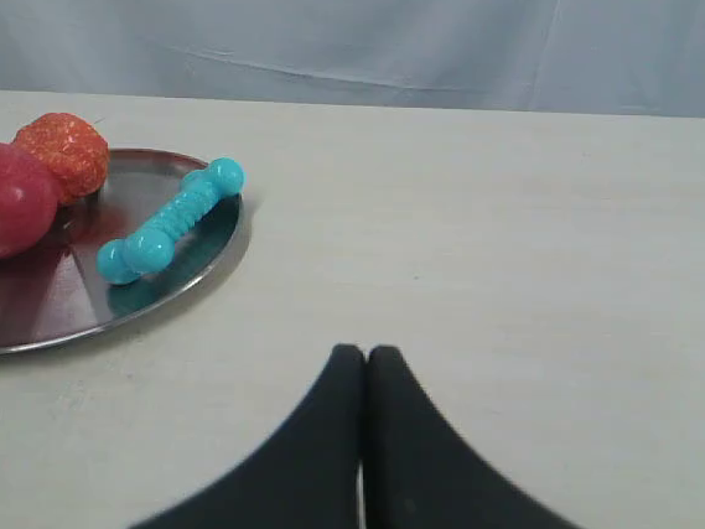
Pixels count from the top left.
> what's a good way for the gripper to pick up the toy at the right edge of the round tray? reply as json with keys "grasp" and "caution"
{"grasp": "close the fingers across the narrow ridged middle, between the knobbed ends", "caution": "avoid pressing down on the tray rim so it doesn't tip or slide"}
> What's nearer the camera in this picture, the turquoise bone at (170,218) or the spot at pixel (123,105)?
the turquoise bone at (170,218)
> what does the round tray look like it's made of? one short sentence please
it looks like shiny metal, maybe stainless steel.
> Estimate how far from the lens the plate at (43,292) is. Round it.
42cm
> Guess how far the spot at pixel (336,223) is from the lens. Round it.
49cm
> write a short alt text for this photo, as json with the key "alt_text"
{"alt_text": "dark gripper fingers over a pale tabletop, with a shiny round tray at the left holding a turquoise bone-shaped toy and two reddish round objects"}
